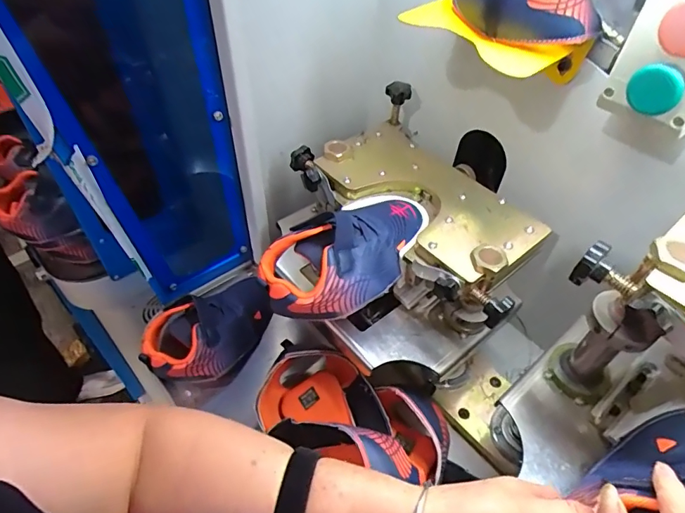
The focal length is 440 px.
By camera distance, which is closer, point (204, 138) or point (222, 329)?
point (222, 329)

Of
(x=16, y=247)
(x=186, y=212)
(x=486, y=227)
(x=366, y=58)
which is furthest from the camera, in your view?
(x=16, y=247)

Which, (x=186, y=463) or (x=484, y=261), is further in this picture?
(x=484, y=261)

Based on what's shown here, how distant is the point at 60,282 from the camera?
0.750 meters

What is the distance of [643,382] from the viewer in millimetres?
412

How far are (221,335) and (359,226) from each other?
275mm

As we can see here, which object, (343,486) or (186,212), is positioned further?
(186,212)

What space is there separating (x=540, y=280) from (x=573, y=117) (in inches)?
9.36

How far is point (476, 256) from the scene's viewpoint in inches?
18.14

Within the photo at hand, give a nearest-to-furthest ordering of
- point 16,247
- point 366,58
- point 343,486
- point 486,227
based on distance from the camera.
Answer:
point 343,486 → point 486,227 → point 366,58 → point 16,247

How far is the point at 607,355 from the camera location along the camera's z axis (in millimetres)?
402

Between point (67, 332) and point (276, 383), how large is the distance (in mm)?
1294

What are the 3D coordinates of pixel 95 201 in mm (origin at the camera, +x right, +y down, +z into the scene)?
(-287, -64, 515)

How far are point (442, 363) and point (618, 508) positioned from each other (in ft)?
0.795

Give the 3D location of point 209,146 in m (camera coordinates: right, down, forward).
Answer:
(-0.214, -0.177, 0.711)

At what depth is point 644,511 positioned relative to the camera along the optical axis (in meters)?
0.285

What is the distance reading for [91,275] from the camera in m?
0.778

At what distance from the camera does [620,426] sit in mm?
392

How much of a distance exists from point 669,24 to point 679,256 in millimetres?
163

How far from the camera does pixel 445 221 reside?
0.507m

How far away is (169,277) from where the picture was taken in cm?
67.1

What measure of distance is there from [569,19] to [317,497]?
1.367ft

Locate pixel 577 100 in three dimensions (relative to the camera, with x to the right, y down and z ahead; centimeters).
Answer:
(24.4, -16.2, 45.9)
